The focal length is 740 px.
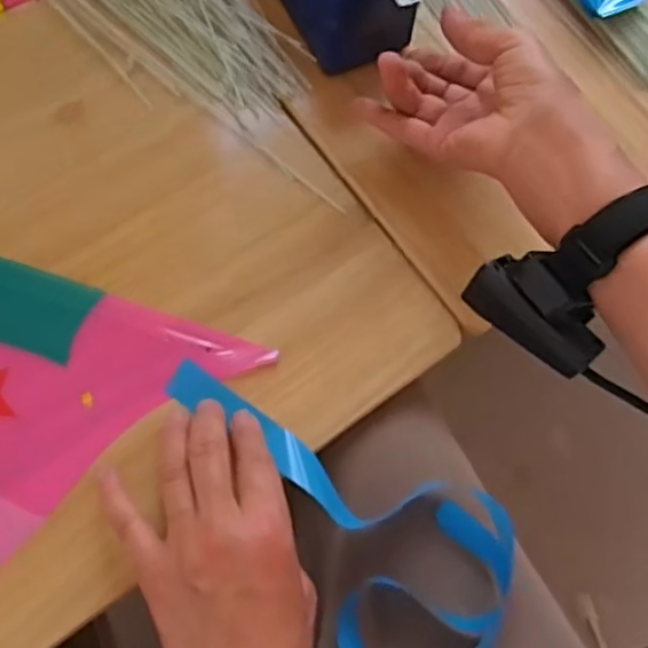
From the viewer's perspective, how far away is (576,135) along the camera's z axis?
38.4 centimetres

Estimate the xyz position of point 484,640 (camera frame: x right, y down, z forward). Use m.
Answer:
(0.082, 0.163, 0.409)

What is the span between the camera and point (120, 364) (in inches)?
17.67

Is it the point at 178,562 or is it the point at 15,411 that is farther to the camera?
the point at 15,411

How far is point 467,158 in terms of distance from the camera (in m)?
0.427

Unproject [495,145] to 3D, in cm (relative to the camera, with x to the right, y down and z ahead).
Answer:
(9.4, -9.9, 40.7)

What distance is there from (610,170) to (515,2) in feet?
0.781

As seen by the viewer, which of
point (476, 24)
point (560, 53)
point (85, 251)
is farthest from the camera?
point (560, 53)

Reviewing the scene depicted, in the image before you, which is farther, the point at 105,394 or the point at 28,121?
the point at 28,121

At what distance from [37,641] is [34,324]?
0.177m

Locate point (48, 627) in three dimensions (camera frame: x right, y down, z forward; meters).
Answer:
(-0.151, 0.164, 0.412)

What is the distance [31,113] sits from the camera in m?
0.492

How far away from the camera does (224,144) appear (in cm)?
49.7

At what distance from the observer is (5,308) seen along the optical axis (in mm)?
451

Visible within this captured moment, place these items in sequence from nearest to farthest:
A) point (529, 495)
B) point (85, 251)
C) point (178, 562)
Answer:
point (178, 562) < point (85, 251) < point (529, 495)

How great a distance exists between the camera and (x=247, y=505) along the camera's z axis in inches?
15.21

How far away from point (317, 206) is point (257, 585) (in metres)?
0.243

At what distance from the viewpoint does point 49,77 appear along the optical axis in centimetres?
49.9

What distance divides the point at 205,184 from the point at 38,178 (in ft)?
0.376

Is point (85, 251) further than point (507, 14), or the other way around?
point (507, 14)

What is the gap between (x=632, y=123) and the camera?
0.537 m

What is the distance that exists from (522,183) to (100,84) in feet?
0.988

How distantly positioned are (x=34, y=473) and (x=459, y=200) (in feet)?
1.037
